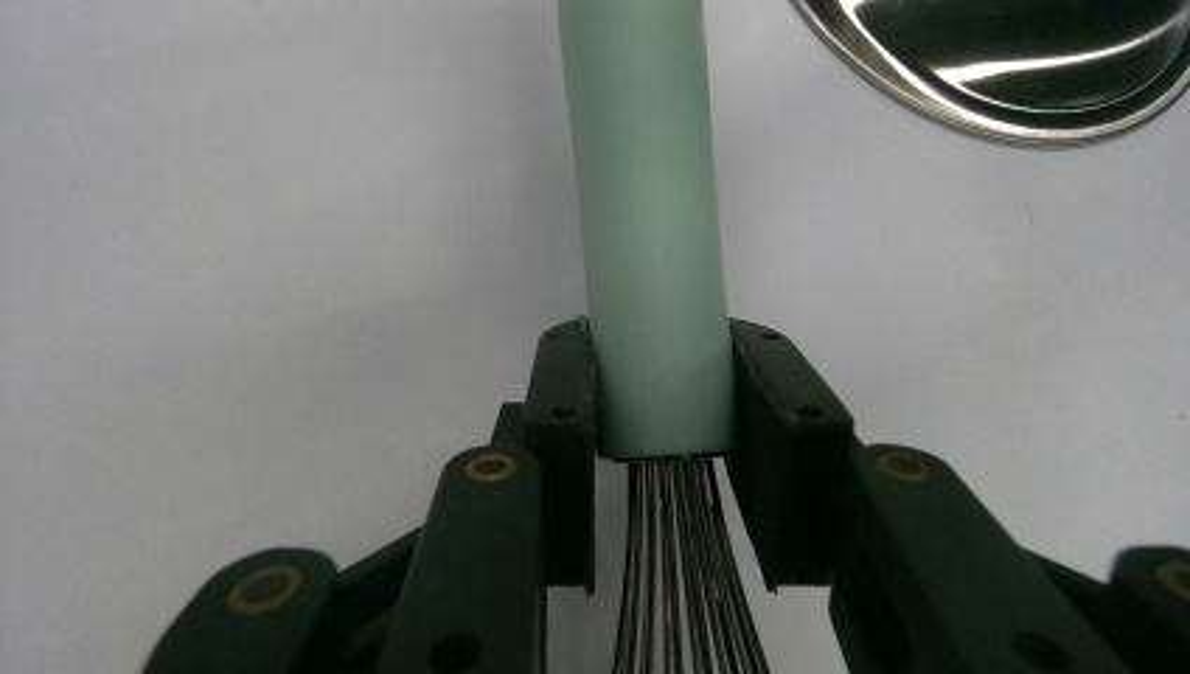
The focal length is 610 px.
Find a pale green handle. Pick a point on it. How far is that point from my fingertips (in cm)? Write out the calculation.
Where the fingertips would meet: at (647, 377), depth ≈ 11.4 cm
Pale green handle: at (632, 46), depth ≈ 8.5 cm
Forward = object depth - fingertip depth = 8.5 - 11.4 = -2.9 cm
Right of the fingertips ≈ -0.4 cm
Down from the fingertips ≈ -4.8 cm
Total distance = √(forward² + right² + down²) = √((-2.9)² + (-0.4)² + (-4.8)²) = 5.6 cm
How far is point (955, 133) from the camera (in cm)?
16.3
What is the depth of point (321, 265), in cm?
13.2
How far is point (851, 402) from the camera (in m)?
0.14
